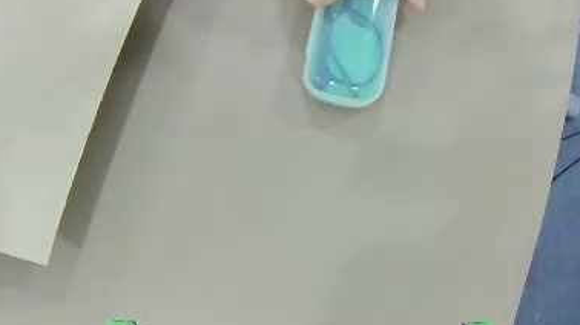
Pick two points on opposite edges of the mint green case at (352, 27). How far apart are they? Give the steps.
True size ≈ 6.3 cm
Opposite edges: (311, 21), (393, 34)
Apparent size = √((393 − 311)² + (34 − 21)²) = 83 px
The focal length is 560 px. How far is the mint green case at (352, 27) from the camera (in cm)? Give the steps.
Distance = focal length × true size ÷ apparent size = 560 × 6.3 ÷ 83 = 42.5 cm
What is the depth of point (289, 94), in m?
0.42
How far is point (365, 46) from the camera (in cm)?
40.9
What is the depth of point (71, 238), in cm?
39.6
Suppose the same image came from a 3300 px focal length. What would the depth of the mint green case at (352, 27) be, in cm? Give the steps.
Distance = focal length × true size ÷ apparent size = 3300 × 6.3 ÷ 83 = 250.5 cm
